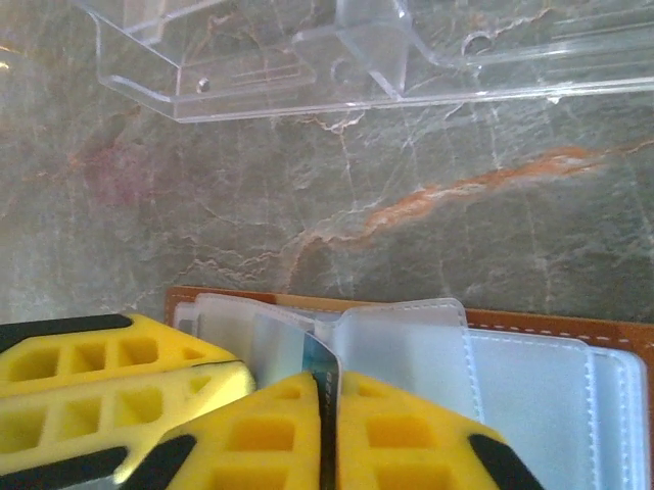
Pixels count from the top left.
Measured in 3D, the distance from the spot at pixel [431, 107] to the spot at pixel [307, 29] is 0.050 m.
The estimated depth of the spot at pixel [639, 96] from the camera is 0.074 m.
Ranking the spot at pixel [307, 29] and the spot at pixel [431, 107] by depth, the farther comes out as the spot at pixel [307, 29].
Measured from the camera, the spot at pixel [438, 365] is 0.090 m away.
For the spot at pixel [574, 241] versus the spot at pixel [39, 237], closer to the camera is the spot at pixel [574, 241].
